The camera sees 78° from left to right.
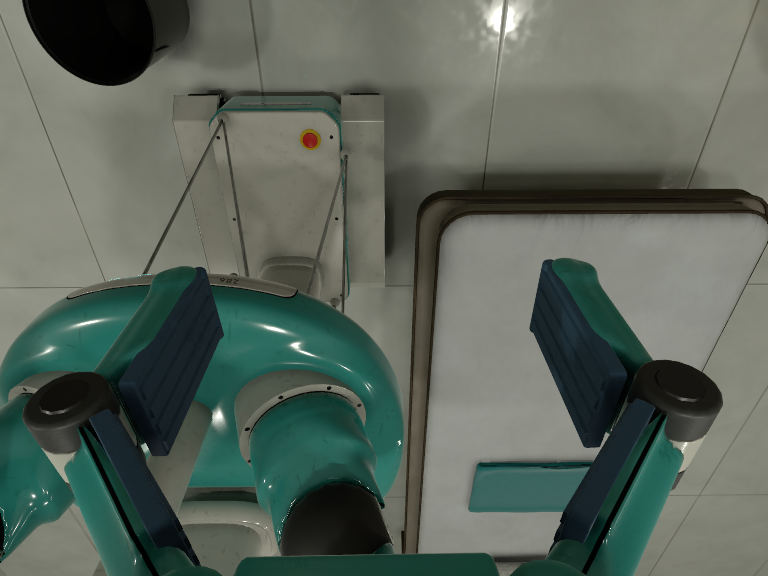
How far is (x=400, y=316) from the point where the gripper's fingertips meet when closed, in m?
1.51

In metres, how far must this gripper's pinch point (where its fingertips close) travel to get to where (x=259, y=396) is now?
0.45

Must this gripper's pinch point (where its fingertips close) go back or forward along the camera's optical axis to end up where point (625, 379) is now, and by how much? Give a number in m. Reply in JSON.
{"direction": "back", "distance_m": 0.041}

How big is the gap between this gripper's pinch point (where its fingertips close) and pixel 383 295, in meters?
1.46

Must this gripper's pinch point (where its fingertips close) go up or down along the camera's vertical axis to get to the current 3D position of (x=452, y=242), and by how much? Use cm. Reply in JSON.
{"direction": "up", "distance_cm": 10.7}

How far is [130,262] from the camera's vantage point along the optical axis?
1520 millimetres

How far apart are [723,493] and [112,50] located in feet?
9.60

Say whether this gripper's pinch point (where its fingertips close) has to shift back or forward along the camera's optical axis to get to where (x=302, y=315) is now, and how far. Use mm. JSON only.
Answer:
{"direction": "forward", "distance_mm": 420}

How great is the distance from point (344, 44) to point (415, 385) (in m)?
0.96

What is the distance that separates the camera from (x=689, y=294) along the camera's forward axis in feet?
3.80

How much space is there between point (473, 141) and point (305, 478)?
106.6cm

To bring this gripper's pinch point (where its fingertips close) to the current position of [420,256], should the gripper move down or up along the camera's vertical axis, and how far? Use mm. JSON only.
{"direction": "up", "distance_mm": 84}

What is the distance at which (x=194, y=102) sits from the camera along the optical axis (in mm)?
1132

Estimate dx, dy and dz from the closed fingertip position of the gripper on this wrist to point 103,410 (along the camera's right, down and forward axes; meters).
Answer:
(-0.051, 0.020, -0.045)

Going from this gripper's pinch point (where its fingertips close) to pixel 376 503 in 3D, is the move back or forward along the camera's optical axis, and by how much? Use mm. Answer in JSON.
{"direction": "forward", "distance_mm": 332}

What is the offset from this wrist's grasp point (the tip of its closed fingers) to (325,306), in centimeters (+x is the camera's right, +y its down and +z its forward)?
(-7.0, 1.9, 45.5)

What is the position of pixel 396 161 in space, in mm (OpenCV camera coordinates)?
(35, -356, 1340)

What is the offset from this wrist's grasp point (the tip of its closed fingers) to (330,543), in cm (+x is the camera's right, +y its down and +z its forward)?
(-4.5, 22.3, 28.7)

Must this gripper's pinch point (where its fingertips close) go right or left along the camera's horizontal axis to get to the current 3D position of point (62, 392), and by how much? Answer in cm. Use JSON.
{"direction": "left", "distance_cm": 6.0}

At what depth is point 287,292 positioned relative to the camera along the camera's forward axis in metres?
0.57
